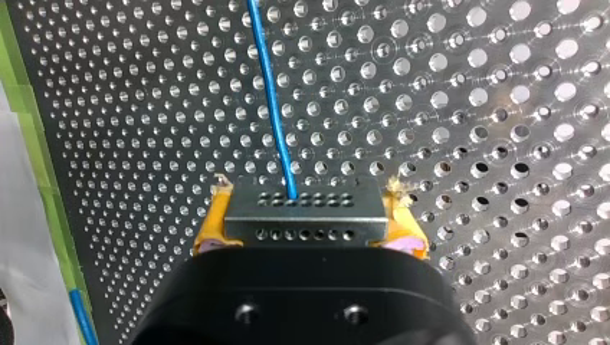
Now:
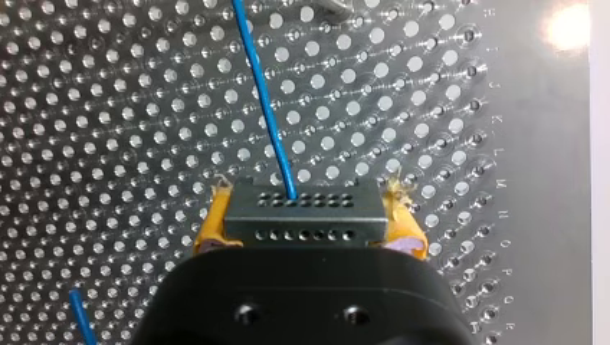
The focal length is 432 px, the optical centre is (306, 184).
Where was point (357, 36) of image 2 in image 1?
out of view
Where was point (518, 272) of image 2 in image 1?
out of view
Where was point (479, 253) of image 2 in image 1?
out of view
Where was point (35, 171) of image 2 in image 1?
[445, 83]
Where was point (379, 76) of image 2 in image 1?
out of view
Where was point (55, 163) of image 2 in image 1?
[487, 71]
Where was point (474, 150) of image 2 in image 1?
out of view
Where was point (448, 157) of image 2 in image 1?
out of view
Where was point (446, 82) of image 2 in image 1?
out of view
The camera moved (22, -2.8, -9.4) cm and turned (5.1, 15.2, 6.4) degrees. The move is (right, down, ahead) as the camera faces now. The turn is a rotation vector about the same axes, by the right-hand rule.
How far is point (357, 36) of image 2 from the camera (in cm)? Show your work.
In image 1: out of view, so can't triangulate
Estimated depth ~ 28.8 cm
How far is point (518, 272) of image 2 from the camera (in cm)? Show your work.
In image 1: out of view, so can't triangulate
Estimated depth ~ 31.4 cm
